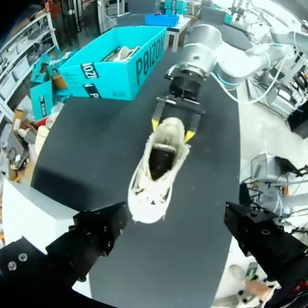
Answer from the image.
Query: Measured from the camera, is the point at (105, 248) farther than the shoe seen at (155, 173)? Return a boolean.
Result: False
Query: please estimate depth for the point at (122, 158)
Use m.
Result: ~0.359 meters.
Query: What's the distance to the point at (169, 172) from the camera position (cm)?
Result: ~25.4 centimeters.
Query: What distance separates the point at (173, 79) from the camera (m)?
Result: ~0.290 meters.
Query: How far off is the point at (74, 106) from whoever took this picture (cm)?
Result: ~42.5 centimeters.
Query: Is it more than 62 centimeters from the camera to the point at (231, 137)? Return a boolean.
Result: False
